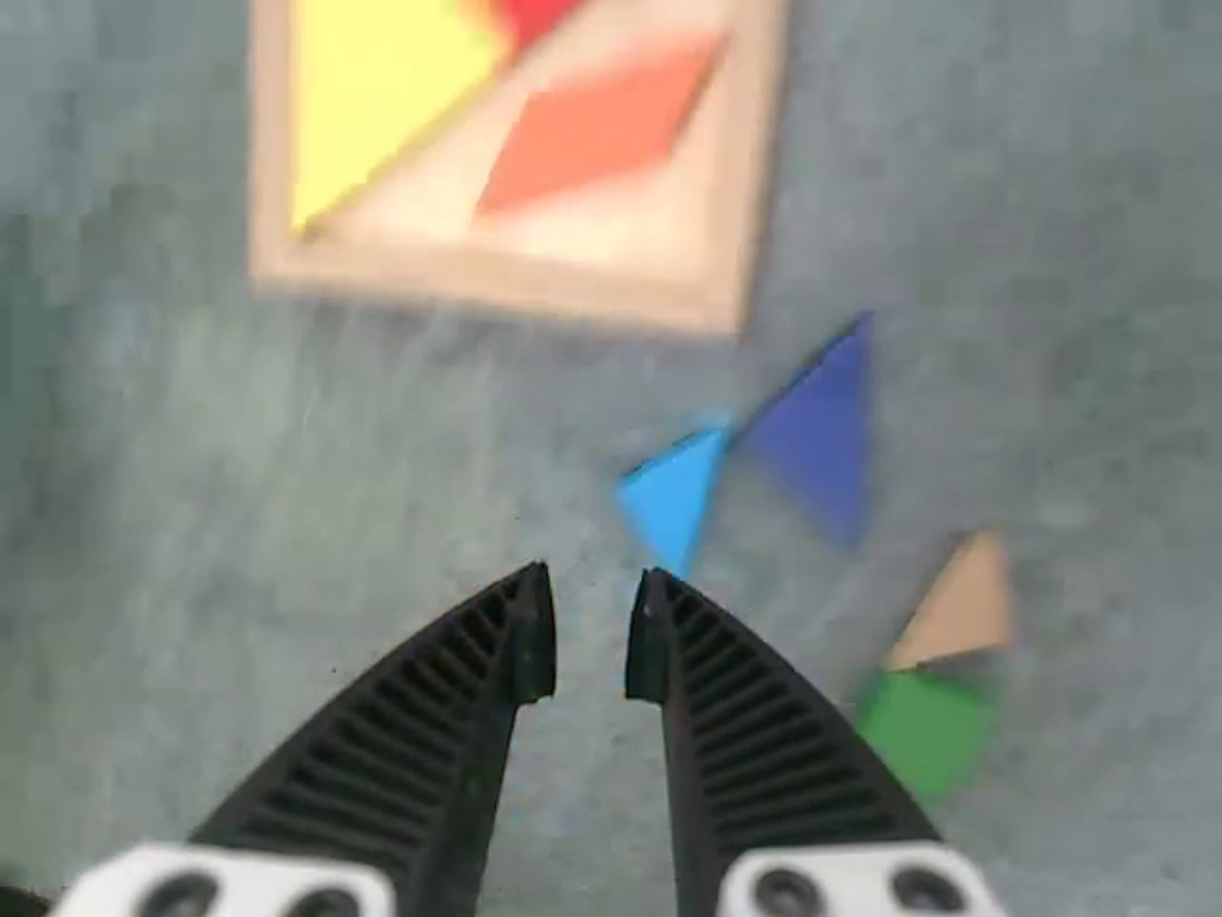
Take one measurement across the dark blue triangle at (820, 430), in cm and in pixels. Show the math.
True size ≈ 3.2 cm
Edge pixels: (747, 430), (867, 430)
Size in the image = 867 − 747 = 120 px
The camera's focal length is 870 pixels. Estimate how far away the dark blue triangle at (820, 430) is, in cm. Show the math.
Distance = focal length × true size ÷ size in the image = 870 × 3.2 ÷ 120 = 23.2 cm
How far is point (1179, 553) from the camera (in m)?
0.25
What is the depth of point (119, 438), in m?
0.24
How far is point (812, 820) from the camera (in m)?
0.08
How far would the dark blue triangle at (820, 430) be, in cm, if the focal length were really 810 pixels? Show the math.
Distance = focal length × true size ÷ size in the image = 810 × 3.2 ÷ 120 = 21.6 cm
